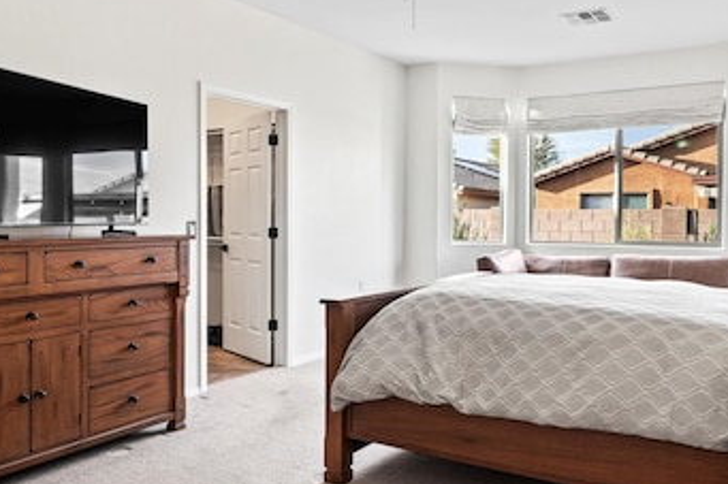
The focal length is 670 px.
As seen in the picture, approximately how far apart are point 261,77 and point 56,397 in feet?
8.68

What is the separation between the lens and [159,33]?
4.10m

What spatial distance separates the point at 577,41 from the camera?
550 cm

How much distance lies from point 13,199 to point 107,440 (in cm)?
125

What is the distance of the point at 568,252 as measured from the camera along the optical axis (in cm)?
639

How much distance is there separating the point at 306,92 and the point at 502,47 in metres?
1.80

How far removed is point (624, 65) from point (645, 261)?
72.9 inches

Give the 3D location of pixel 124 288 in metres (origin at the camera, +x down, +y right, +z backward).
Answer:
(0.23, -1.17, -3.41)

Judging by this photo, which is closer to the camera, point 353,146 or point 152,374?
point 152,374

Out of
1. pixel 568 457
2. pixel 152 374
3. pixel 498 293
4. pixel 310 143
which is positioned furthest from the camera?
pixel 310 143

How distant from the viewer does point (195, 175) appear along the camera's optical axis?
14.5 ft

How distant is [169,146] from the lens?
166 inches

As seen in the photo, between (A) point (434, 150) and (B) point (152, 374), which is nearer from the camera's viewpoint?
(B) point (152, 374)

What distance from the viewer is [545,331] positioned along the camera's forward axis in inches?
101

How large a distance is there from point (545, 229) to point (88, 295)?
14.9 ft

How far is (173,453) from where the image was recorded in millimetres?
3360

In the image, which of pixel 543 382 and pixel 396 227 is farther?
pixel 396 227

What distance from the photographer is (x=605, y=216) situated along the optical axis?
6311mm

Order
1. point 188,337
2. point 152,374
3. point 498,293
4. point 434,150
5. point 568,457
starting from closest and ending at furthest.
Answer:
1. point 568,457
2. point 498,293
3. point 152,374
4. point 188,337
5. point 434,150

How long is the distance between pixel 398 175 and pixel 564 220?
5.54ft

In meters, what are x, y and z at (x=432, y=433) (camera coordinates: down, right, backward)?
(0.79, 0.29, -2.79)

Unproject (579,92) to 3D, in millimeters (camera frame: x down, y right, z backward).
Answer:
(-1432, 2068, -6286)

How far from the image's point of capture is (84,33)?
12.2ft
